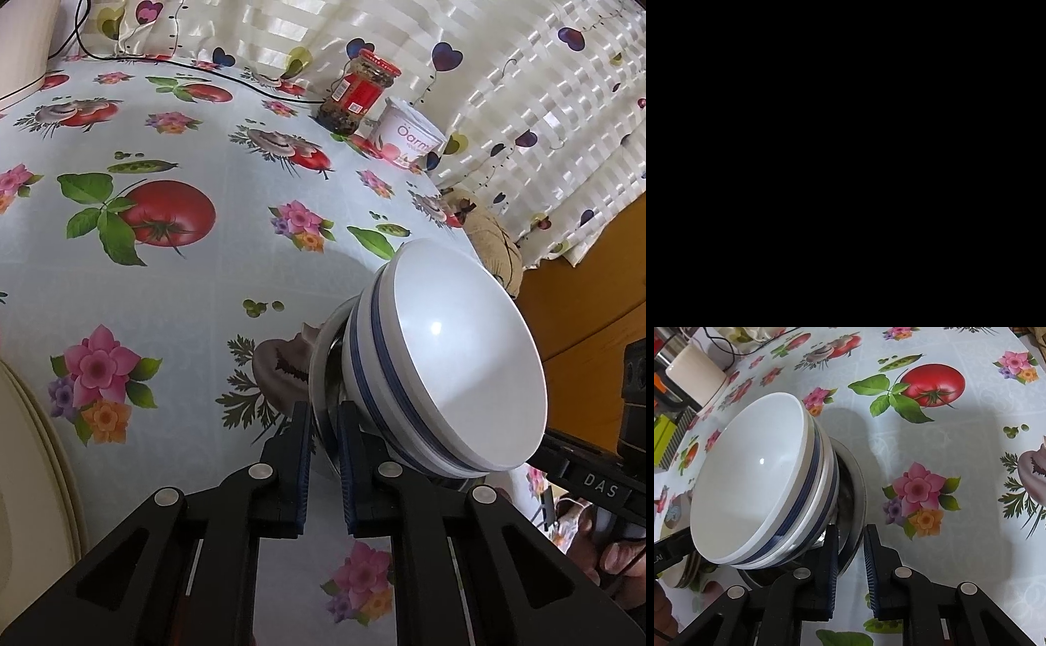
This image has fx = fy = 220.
the steel bowl at <859, 482> camera range - 5 inches
the surface at <841, 402> depth from viewpoint - 9 inches
the surface at <973, 512> vs the white kettle at <694, 377> closest - the surface at <973, 512>
